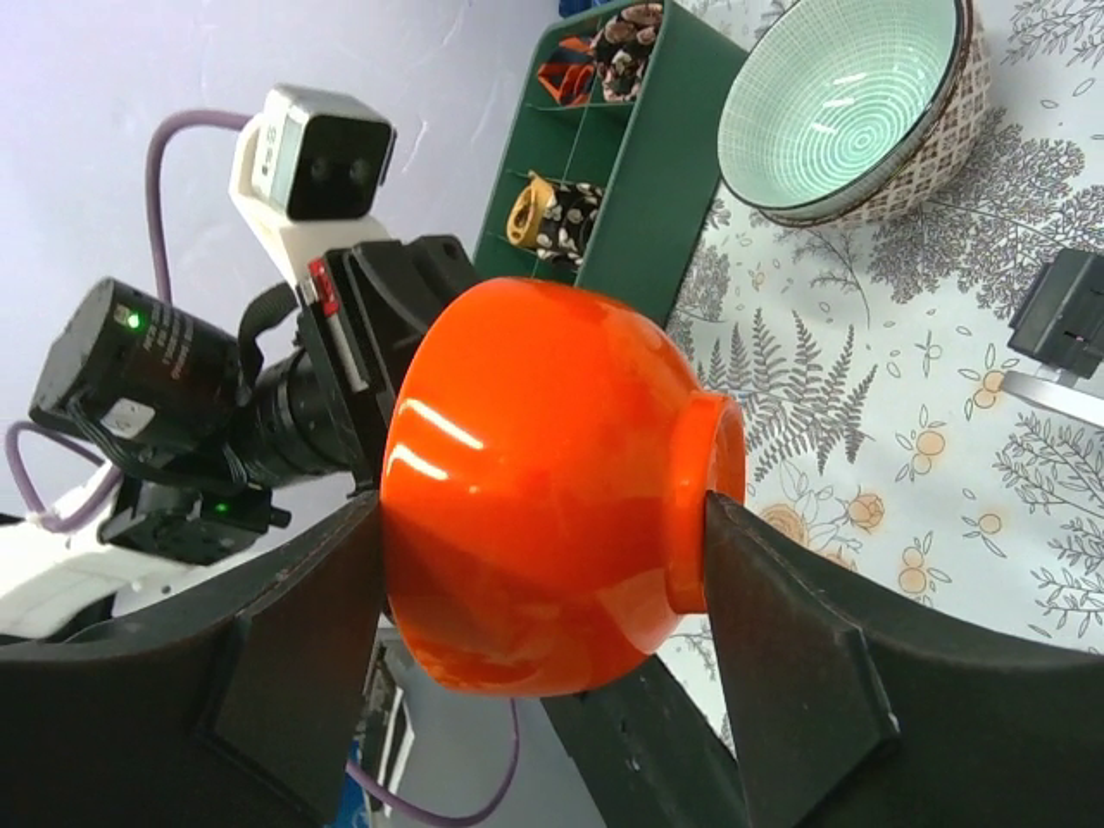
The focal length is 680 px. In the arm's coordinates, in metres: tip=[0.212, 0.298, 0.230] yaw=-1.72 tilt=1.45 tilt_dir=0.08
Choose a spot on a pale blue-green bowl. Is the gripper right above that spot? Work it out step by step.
Pale blue-green bowl: at (837, 95)
Spot straight below the gripper: (546, 508)
Error right in the image ≈ -0.005 m, ignoring height (the point only appears right of the landing spot because of the viewpoint)
Error up in the image ≈ 0.229 m
Image right, in the arm's axes = (cos(yaw), sin(yaw)) = (cos(-1.72), sin(-1.72)) = (-0.149, -0.989)
Image up, in the arm's axes = (-sin(yaw), cos(yaw)) = (0.989, -0.149)
Move = error right × image right + error up × image up = -0.005 × (-0.149, -0.989) + 0.229 × (0.989, -0.149) = (0.227, -0.029) m
Goal = tip + move = (0.212, 0.298) + (0.227, -0.029) = (0.439, 0.269) m
Distance to move = √(0.227² + (-0.029)²) = 0.229 m
Lined up (within 0.02 m)? 0.229 ≥ 0.02, so no
